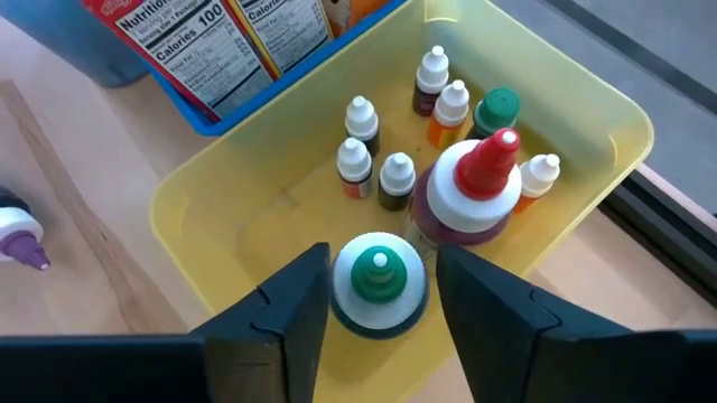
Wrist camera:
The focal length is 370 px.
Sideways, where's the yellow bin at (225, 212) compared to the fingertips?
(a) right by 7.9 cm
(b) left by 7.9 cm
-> (b)
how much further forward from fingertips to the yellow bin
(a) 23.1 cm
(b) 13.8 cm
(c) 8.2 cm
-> (c)
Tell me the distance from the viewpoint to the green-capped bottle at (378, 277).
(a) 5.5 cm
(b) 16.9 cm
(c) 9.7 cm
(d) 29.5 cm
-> (c)
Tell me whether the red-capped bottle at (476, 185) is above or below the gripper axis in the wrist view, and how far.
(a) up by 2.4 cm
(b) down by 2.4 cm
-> (a)
